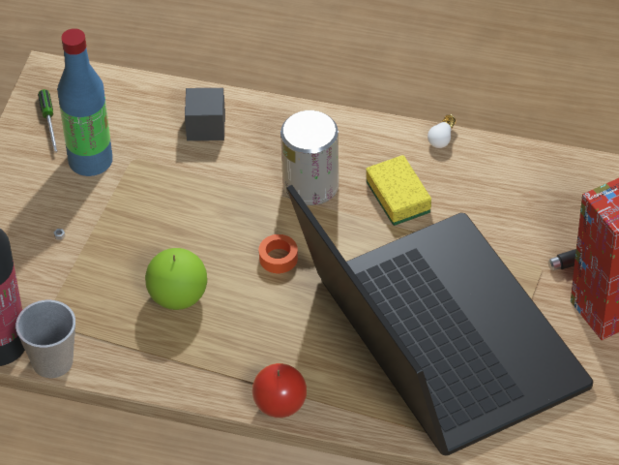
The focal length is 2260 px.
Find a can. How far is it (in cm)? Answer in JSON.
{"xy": [310, 156], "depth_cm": 287.5}
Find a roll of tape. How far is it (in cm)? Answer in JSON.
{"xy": [278, 263], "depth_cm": 286.8}
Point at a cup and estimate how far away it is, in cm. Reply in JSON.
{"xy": [47, 336], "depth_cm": 280.2}
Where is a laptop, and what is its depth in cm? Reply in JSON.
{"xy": [449, 328], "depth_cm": 280.4}
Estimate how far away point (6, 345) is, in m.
2.772
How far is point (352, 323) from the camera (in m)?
2.810
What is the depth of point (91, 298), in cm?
286.1
